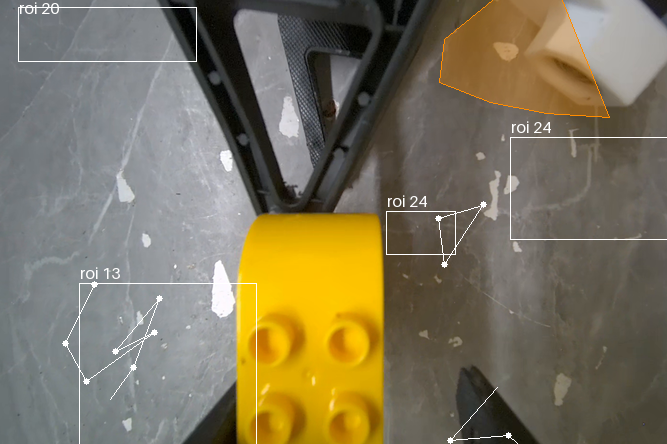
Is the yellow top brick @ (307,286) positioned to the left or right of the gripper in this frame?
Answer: left
